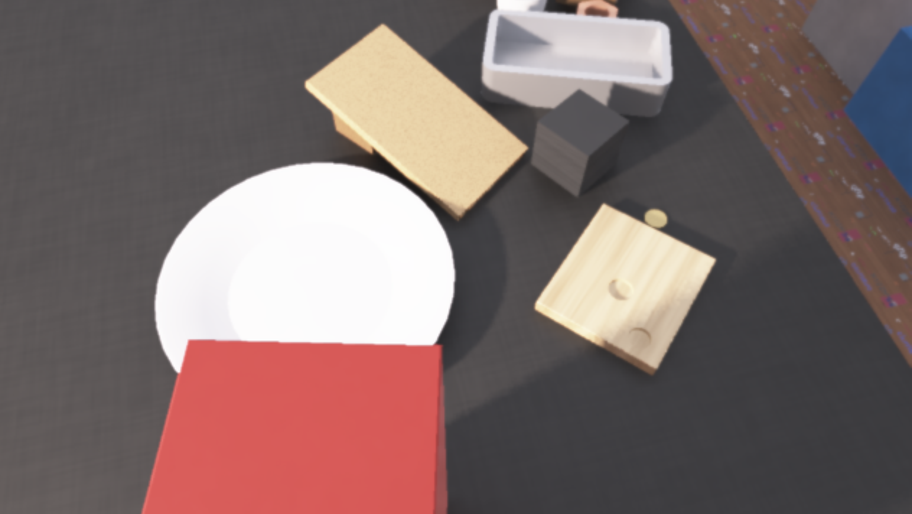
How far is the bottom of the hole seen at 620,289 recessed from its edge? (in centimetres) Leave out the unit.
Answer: 0.4
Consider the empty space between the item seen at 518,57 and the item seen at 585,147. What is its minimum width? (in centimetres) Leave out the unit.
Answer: 2.9
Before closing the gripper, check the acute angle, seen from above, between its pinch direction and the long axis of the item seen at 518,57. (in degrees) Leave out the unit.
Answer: 7
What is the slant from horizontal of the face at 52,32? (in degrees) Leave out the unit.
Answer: 0
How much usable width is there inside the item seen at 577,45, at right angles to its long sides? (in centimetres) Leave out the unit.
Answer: 7.0
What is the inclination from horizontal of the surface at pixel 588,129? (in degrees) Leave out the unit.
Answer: 0
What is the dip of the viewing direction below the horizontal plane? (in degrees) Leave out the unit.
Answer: 58
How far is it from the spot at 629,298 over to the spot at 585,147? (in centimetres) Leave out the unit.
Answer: 12.3
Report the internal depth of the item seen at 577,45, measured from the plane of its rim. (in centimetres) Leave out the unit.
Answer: 3.1
